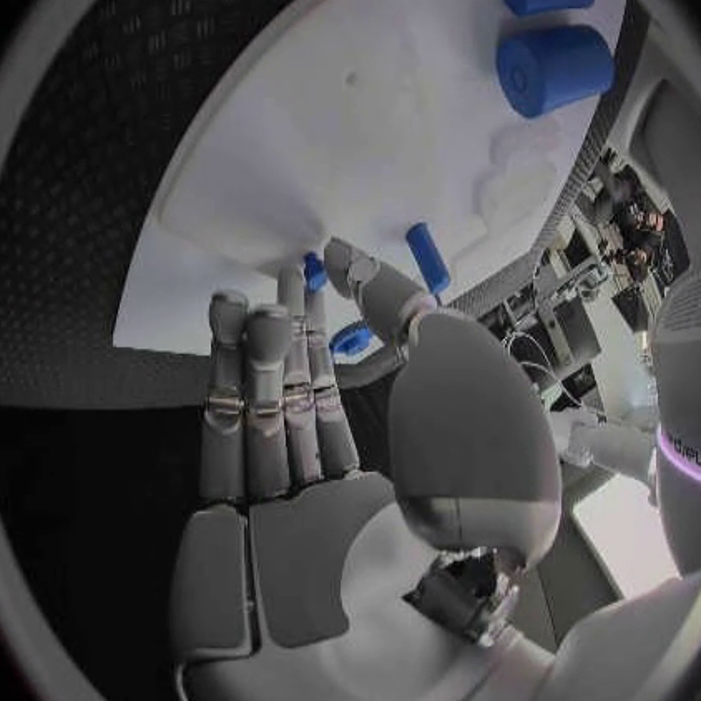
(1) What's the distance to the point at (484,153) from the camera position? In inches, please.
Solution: The depth is 4 in.
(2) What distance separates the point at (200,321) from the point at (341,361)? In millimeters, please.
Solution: Roughly 263 mm in a straight line.
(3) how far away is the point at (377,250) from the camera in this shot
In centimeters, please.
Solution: Approximately 17 cm.
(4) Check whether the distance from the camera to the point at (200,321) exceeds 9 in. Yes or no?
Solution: no
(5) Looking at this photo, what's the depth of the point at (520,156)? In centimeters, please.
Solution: Close to 11 cm.
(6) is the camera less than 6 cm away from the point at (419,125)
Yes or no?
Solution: no
